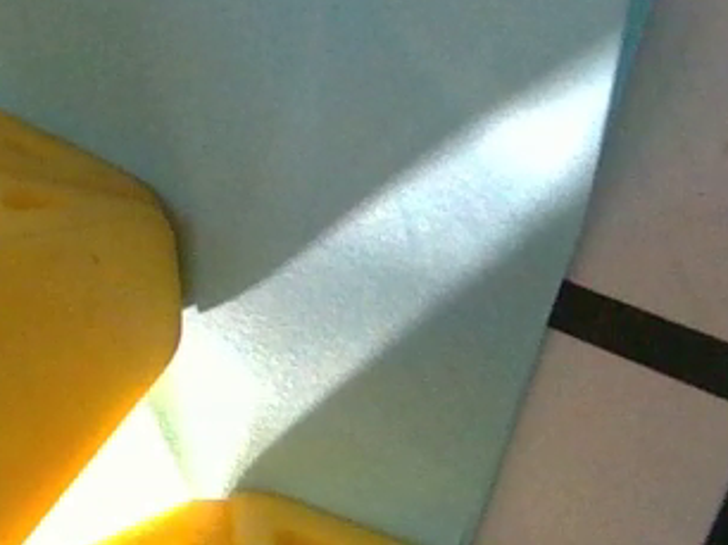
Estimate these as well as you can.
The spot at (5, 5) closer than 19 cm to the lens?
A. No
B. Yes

B.

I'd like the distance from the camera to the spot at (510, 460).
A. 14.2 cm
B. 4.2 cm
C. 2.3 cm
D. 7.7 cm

D.

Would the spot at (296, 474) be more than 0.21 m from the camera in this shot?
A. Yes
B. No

B.

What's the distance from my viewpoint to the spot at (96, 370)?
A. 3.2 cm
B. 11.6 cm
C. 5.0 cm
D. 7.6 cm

D.

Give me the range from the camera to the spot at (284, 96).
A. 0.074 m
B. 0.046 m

A.

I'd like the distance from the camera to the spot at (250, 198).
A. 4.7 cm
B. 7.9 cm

B.

